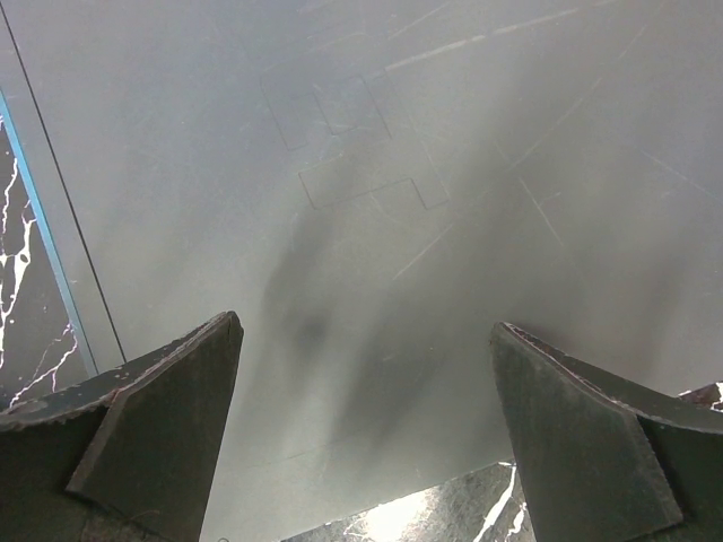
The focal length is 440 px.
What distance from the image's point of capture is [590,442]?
0.082 meters

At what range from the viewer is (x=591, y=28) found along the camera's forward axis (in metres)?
0.151

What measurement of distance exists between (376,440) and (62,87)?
0.687ft

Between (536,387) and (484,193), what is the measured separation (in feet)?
0.243

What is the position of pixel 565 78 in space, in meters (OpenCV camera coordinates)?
(0.069, -0.068, 0.152)

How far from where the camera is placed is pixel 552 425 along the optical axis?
99mm

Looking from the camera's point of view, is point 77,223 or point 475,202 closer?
point 475,202

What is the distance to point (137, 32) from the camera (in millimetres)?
193

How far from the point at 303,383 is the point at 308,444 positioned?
0.075 feet

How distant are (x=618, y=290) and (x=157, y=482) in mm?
143

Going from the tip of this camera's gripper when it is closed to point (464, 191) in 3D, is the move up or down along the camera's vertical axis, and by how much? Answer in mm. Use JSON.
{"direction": "up", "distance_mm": 49}

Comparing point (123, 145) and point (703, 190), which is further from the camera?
point (123, 145)

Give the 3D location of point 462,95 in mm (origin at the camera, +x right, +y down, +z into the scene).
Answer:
(35, -65, 160)

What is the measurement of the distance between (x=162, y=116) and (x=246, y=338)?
4.03 inches

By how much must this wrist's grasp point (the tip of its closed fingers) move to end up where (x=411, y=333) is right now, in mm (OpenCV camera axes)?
(18, 1, 10)

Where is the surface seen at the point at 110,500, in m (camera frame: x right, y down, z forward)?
(-0.044, 0.039, 0.076)

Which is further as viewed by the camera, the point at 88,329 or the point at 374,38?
the point at 88,329

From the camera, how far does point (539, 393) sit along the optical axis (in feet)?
0.351

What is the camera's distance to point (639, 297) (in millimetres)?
143

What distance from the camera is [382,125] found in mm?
166

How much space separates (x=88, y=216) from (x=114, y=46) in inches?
3.02

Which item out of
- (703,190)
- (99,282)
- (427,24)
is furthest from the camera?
(99,282)

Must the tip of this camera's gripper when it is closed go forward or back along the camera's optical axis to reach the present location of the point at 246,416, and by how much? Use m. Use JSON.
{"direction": "forward", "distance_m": 0.024}

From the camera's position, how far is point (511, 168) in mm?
154

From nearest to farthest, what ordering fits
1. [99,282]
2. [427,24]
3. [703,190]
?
[703,190] → [427,24] → [99,282]

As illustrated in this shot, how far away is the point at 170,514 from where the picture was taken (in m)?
0.098

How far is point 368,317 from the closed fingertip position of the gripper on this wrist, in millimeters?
15
